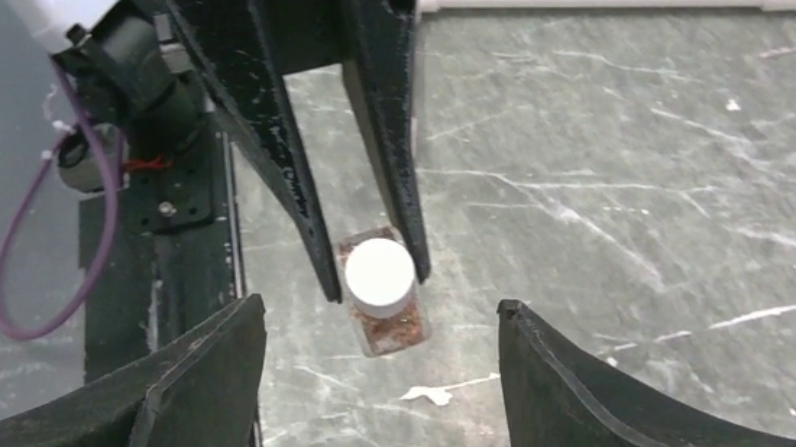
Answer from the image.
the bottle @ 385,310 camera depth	0.144 m
